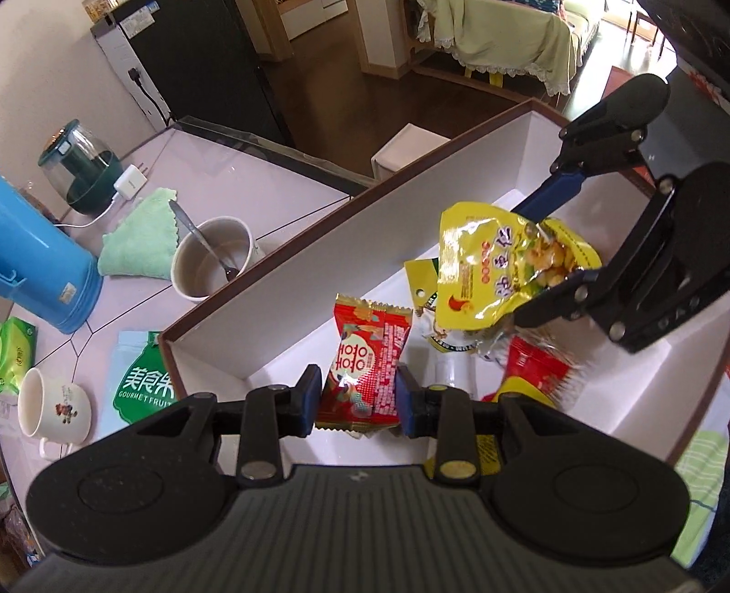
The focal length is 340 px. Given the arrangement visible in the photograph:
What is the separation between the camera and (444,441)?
71 mm

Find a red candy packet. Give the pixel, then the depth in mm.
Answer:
(365, 365), 149 mm

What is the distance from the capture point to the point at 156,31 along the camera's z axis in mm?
478

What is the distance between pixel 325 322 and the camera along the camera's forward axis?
29.4cm

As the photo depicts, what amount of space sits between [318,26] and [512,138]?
10.150ft

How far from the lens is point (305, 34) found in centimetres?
230.0

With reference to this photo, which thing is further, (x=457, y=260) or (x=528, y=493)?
(x=457, y=260)

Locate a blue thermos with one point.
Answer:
(41, 265)

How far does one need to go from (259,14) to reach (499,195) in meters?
2.525

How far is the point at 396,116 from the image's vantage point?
156.9 centimetres

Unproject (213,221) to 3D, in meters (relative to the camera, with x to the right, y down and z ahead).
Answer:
(-0.135, -0.064, 0.293)

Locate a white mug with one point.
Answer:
[53,406]

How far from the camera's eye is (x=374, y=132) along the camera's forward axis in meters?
1.530

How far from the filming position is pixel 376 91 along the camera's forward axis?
1705 millimetres

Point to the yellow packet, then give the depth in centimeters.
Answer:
(502,265), 18.6 centimeters

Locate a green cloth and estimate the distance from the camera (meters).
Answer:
[142,237], 0.362 meters

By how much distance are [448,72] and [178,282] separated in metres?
1.967

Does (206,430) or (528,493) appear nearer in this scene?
(528,493)

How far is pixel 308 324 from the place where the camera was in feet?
0.915

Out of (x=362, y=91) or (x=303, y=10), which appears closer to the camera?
(x=362, y=91)

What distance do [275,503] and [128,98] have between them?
1.148 meters

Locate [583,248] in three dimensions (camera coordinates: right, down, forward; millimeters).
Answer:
(133, -25, 168)
